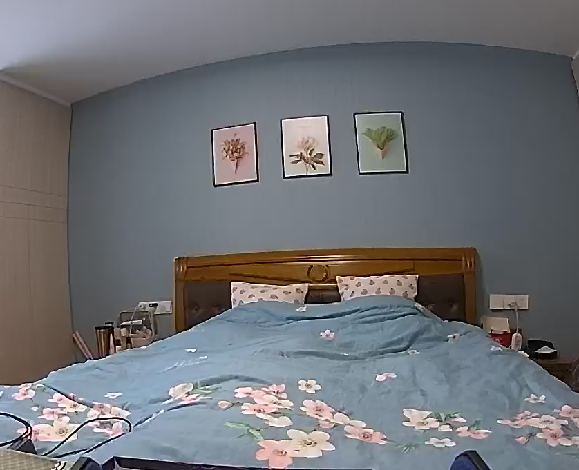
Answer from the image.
### State how much farther from the camera the spot at pixel (293,82) is than the spot at pixel (99,378).
a: 3.3 feet
b: 4.7 feet
b

### Depth of the spot at pixel (1,141) from the viewer?
a: 1.0 feet
b: 2.0 feet
c: 7.4 feet
d: 3.9 feet
c

### Camera-to-spot at pixel (381,202) range?
a: 4.4 feet
b: 8.0 feet
c: 27.1 feet
d: 14.7 feet
b

